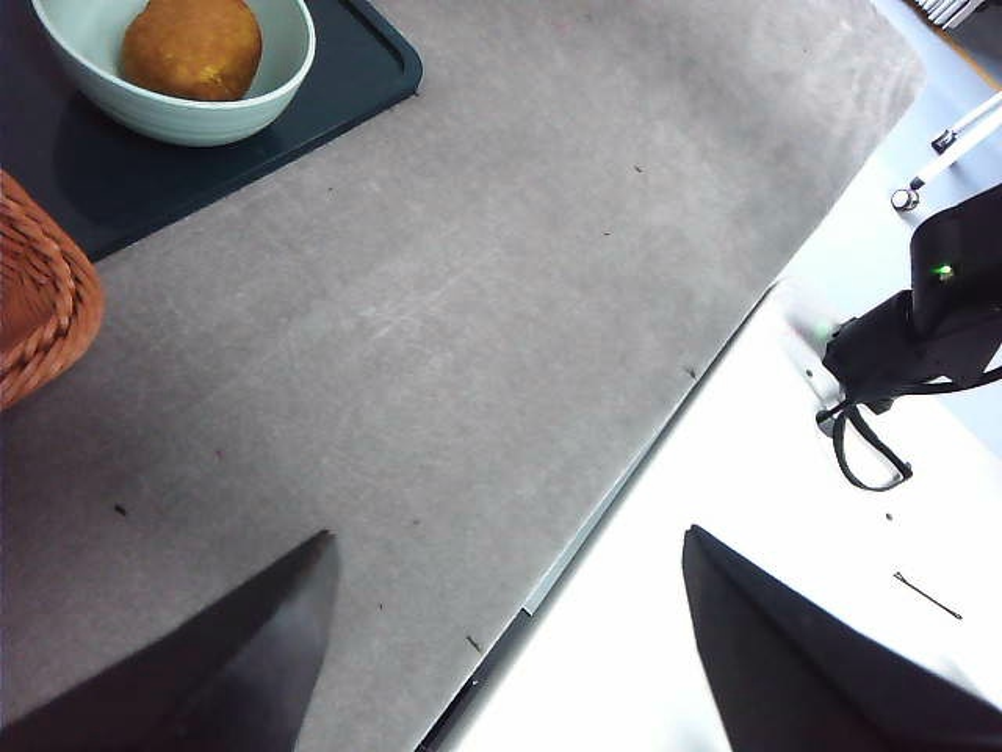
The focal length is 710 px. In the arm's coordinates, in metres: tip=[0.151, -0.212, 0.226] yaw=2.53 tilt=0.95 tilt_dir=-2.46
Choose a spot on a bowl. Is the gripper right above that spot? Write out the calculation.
Bowl: at (94, 80)
Where the gripper would land: (329, 698)
Offset right in the picture ≈ -0.140 m
Offset up in the picture ≈ 0.227 m
Picture right, in the arm's axes = (cos(yaw), sin(yaw)) = (cos(2.53), sin(2.53)) = (-0.819, 0.574)
Picture up, in the arm's axes = (-sin(yaw), cos(yaw)) = (-0.574, -0.819)
Move = offset right × picture right + offset up × picture up = -0.140 × (-0.819, 0.574) + 0.227 × (-0.574, -0.819) = (-0.016, -0.266) m
Goal = tip + move = (0.151, -0.212) + (-0.016, -0.266) = (0.135, -0.478) m
Length of the move = √((-0.016)² + (-0.266)²) = 0.266 m
Lined up (within 0.02 m)? 0.266 ≥ 0.02, so no
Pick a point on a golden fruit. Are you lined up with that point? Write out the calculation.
Golden fruit: at (193, 44)
Where the gripper would land: (329, 698)
Offset right in the picture ≈ -0.110 m
Offset up in the picture ≈ 0.270 m
Picture right, in the arm's axes = (cos(yaw), sin(yaw)) = (cos(2.53), sin(2.53)) = (-0.819, 0.574)
Picture up, in the arm's axes = (-sin(yaw), cos(yaw)) = (-0.574, -0.819)
Move = offset right × picture right + offset up × picture up = -0.110 × (-0.819, 0.574) + 0.270 × (-0.574, -0.819) = (-0.065, -0.284) m
Goal = tip + move = (0.151, -0.212) + (-0.065, -0.284) = (0.086, -0.496) m
Length of the move = √((-0.065)² + (-0.284)²) = 0.291 m
Lined up (within 0.02 m)? 0.291 ≥ 0.02, so no
